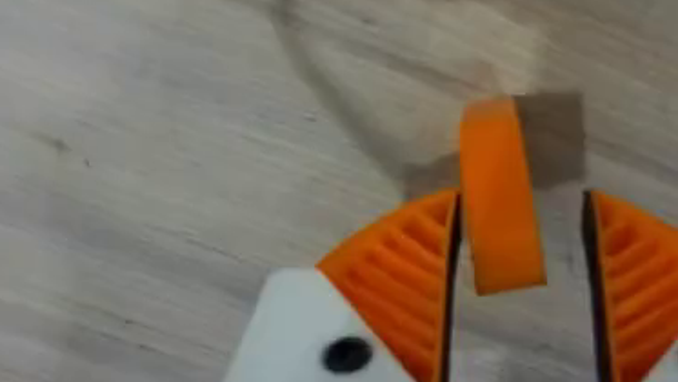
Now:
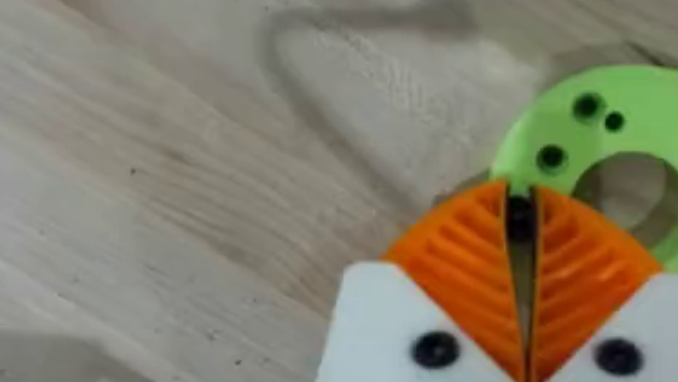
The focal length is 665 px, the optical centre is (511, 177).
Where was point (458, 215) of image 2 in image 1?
moved
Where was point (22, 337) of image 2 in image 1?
out of view
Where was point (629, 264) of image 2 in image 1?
moved
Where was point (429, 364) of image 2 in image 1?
on the gripper
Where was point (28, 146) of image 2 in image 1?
out of view
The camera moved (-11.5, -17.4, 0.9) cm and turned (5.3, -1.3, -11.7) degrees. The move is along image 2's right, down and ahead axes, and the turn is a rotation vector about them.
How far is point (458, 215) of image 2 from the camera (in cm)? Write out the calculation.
In image 1: it moved, so can't triangulate
Estimated depth ~ 17.9 cm
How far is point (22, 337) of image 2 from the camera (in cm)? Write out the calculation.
In image 1: out of view, so can't triangulate
Estimated depth ~ 23.9 cm
